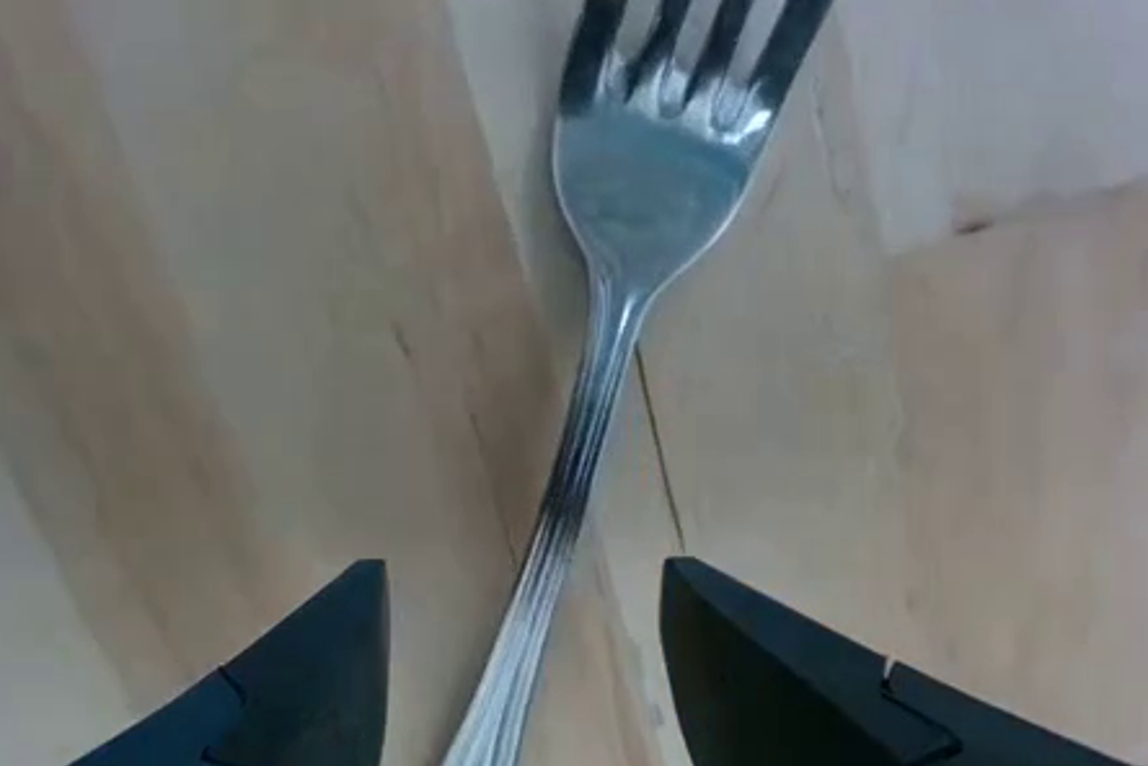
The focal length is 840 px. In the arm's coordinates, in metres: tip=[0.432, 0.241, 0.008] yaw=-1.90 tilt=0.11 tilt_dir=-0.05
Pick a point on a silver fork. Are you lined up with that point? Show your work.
Silver fork: pixel (639, 182)
Where the gripper would land: (538, 562)
Offset right in the picture ≈ 0.012 m
Offset up in the picture ≈ 0.053 m
Picture right, in the arm's axes = (cos(yaw), sin(yaw)) = (cos(-1.90), sin(-1.90)) = (-0.323, -0.946)
Picture up, in the arm's axes = (-sin(yaw), cos(yaw)) = (0.946, -0.323)
Move = offset right · picture right + offset up · picture up = 0.012 · (-0.323, -0.946) + 0.053 · (0.946, -0.323) = (0.046, -0.028) m
Target = tip + move = (0.432, 0.241) + (0.046, -0.028) = (0.478, 0.213) m
Length of the move = √(0.046² + (-0.028)²) = 0.054 m
Lined up (within 0.02 m)? 0.054 ≥ 0.02, so no
